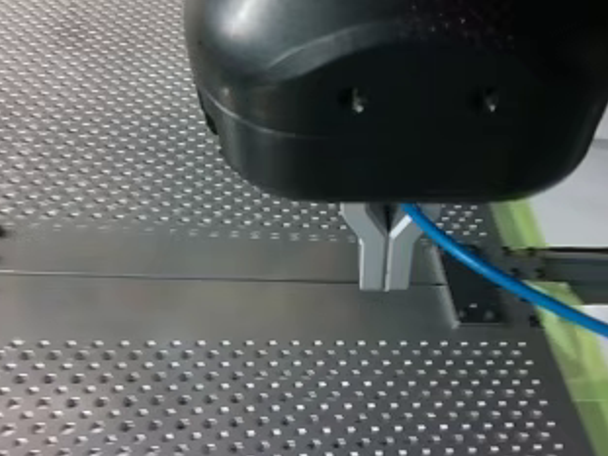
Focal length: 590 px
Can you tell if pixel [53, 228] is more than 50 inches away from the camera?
no
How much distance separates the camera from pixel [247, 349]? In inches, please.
That's 19.9 inches.
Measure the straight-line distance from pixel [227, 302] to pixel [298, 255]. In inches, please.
Close to 3.5 inches.
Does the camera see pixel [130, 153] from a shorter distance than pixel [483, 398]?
no
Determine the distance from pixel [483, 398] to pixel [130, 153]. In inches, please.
roughly 16.9 inches
